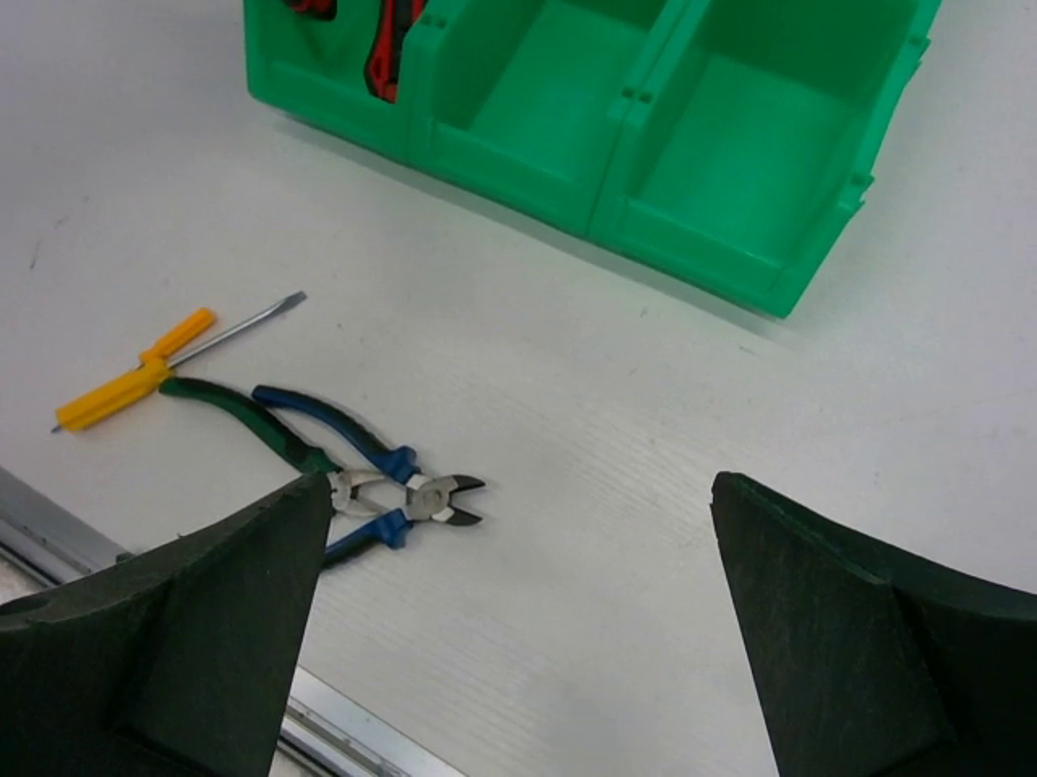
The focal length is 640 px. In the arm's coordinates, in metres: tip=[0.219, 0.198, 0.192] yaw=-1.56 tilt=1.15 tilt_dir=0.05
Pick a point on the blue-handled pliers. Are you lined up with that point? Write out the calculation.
Blue-handled pliers: at (430, 494)
Spot straight below the gripper: (555, 548)
Error right in the picture ≈ -0.066 m
Error up in the picture ≈ 0.028 m
Picture right, in the arm's axes = (cos(yaw), sin(yaw)) = (cos(-1.56), sin(-1.56)) = (0.011, -1.000)
Picture up, in the arm's axes = (-sin(yaw), cos(yaw)) = (1.000, 0.011)
Move = error right · picture right + error up · picture up = -0.066 · (0.011, -1.000) + 0.028 · (1.000, 0.011) = (0.027, 0.066) m
Target = tip + move = (0.219, 0.198) + (0.027, 0.066) = (0.246, 0.264) m
Length of the move = √(0.027² + 0.066²) = 0.071 m
Lined up (within 0.02 m)? 0.071 ≥ 0.02, so no
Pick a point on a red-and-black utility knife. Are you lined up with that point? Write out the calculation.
Red-and-black utility knife: at (376, 73)
Spot straight below the gripper: (555, 548)
Error right in the picture ≈ -0.101 m
Error up in the picture ≈ 0.282 m
Picture right, in the arm's axes = (cos(yaw), sin(yaw)) = (cos(-1.56), sin(-1.56)) = (0.011, -1.000)
Picture up, in the arm's axes = (-sin(yaw), cos(yaw)) = (1.000, 0.011)
Move = error right · picture right + error up · picture up = -0.101 · (0.011, -1.000) + 0.282 · (1.000, 0.011) = (0.281, 0.104) m
Target = tip + move = (0.219, 0.198) + (0.281, 0.104) = (0.500, 0.302) m
Length of the move = √(0.281² + 0.104²) = 0.300 m
Lined up (within 0.02 m)? 0.300 ≥ 0.02, so no
